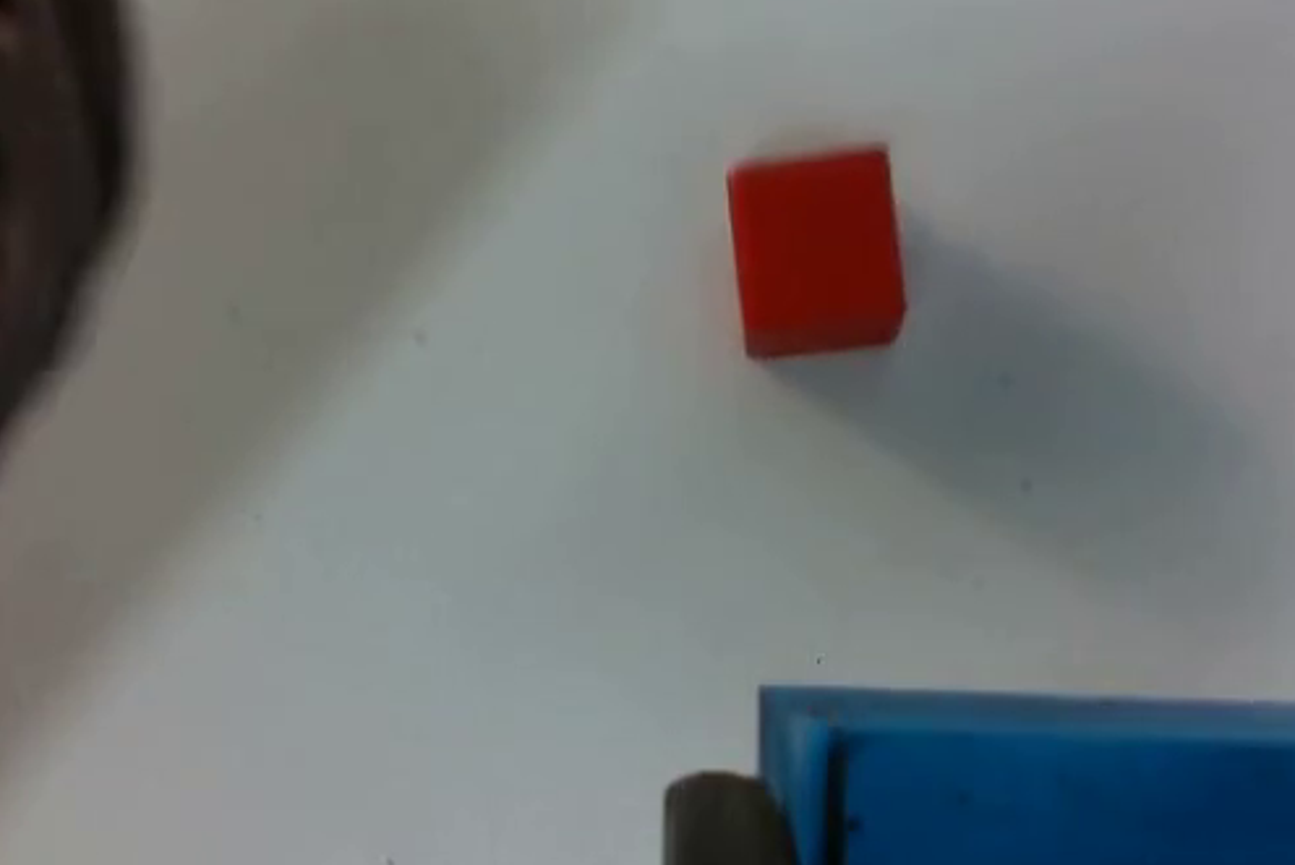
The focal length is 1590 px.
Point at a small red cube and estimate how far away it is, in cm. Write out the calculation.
Pixel: (818, 262)
Edges: (805, 160), (829, 349)
Apparent size = sqrt((829 - 805)^2 + (349 - 160)^2) = 191 px
Actual size: about 3.6 cm
Distance = focal length * actual size / apparent size = 1590 * 3.6 / 191 = 30.0 cm
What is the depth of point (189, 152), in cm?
32.6
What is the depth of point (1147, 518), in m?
0.295
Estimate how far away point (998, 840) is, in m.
0.096
